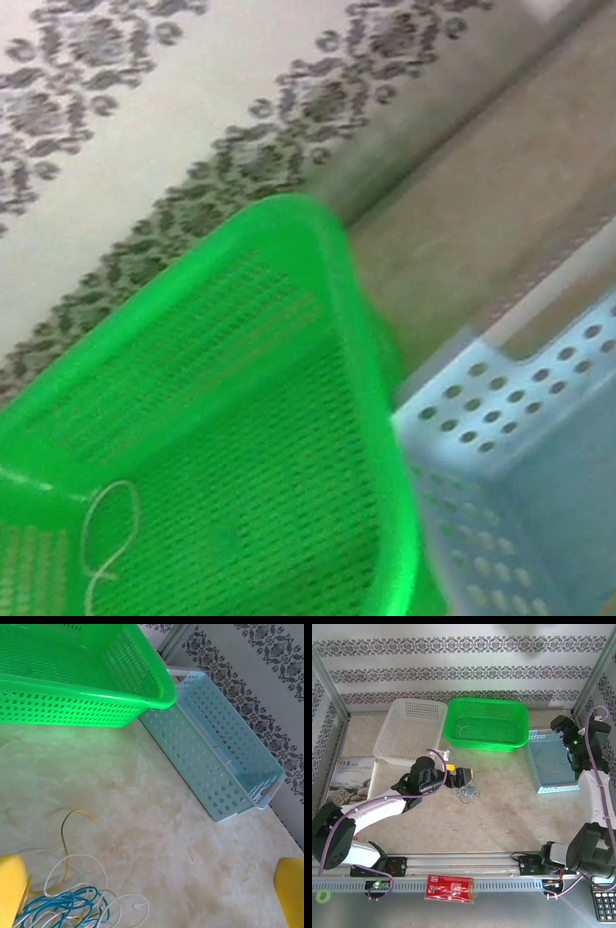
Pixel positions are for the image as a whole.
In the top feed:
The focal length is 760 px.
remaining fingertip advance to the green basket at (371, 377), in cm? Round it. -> 21 centimeters.
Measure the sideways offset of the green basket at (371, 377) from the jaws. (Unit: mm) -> Just about 26 millimeters to the right.
